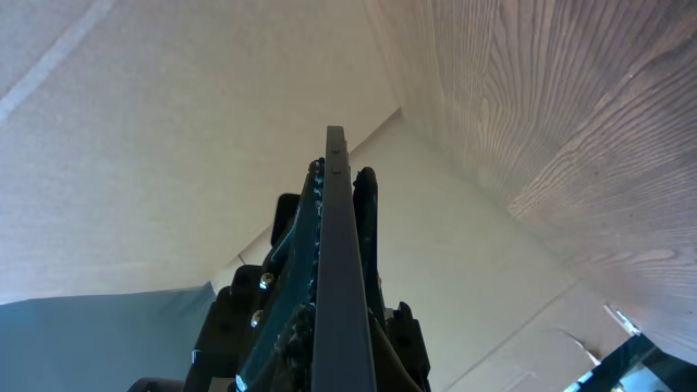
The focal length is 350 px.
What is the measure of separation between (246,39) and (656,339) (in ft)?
3.006

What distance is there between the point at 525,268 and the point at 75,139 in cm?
94.9

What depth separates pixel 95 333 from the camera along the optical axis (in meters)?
0.957

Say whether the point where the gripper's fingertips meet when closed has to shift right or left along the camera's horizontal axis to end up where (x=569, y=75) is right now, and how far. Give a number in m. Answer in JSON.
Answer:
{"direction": "right", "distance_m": 0.201}

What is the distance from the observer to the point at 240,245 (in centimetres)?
100.9

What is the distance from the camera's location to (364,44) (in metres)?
0.655

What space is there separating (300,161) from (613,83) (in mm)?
652

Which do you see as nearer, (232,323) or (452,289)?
(232,323)

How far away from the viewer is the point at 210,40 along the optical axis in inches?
17.72

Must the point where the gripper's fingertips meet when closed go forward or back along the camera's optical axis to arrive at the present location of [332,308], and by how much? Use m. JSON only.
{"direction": "back", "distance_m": 0.027}

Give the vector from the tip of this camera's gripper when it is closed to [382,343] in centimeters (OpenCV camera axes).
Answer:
(0.8, -0.5, -2.5)

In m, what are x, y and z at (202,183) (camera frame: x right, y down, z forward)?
(-0.271, -0.021, 0.667)

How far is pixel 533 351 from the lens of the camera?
869 mm

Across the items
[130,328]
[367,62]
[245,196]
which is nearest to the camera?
[367,62]

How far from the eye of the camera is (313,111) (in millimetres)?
716

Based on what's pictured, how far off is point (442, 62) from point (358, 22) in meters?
0.183

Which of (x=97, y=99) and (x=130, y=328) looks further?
(x=130, y=328)

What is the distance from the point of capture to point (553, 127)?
40.3 cm

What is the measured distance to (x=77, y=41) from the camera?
0.357 metres

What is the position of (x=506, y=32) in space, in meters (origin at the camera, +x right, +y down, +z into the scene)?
(0.156, -0.157, 0.339)

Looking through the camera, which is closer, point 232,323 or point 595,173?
point 232,323

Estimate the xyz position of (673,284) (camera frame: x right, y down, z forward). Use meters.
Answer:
(0.428, 0.118, 0.458)

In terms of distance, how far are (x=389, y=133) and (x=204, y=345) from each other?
0.925 metres

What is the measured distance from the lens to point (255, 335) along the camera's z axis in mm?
120

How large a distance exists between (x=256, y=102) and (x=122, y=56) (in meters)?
0.222

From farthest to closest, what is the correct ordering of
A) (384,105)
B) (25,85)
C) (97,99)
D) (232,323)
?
(384,105) → (97,99) → (25,85) → (232,323)

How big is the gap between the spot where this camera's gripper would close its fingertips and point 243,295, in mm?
86
